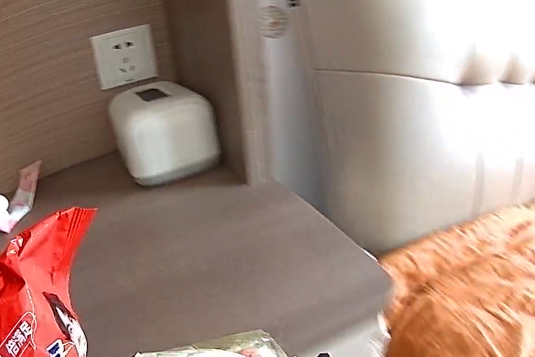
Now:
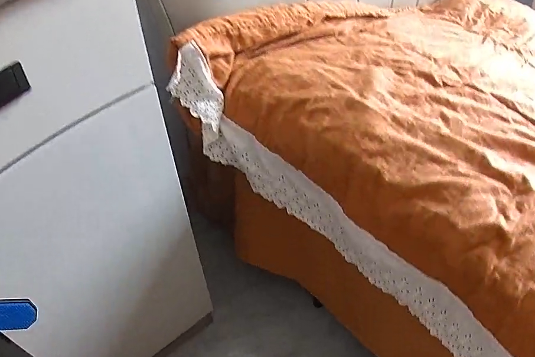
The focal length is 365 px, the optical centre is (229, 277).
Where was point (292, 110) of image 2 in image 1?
out of view
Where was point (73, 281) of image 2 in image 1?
out of view
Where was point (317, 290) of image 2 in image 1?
out of view
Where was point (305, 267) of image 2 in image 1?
out of view
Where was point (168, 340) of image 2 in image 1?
out of view
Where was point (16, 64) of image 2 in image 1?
out of view
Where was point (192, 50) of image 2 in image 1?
hidden
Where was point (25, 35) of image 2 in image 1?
out of view
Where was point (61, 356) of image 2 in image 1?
out of view
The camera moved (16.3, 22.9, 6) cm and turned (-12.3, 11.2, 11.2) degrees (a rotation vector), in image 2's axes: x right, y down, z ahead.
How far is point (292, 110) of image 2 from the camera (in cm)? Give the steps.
Match in image 1: out of view, so can't triangulate
Estimated depth ≈ 48.0 cm
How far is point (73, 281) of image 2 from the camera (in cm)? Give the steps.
Match in image 1: out of view, so can't triangulate
Estimated depth ≈ 46.5 cm
